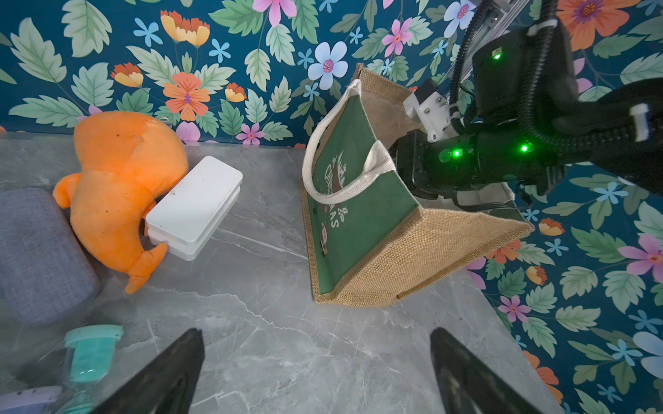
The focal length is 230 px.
[request] Point to the bag, then give the depth in cm. Answer in JSON.
[reply] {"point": [358, 221], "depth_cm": 28}
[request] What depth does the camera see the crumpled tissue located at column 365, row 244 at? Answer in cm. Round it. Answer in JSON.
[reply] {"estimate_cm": null}
[request] Locate the orange plush toy with one point. Answer in JSON.
[reply] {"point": [121, 180]}
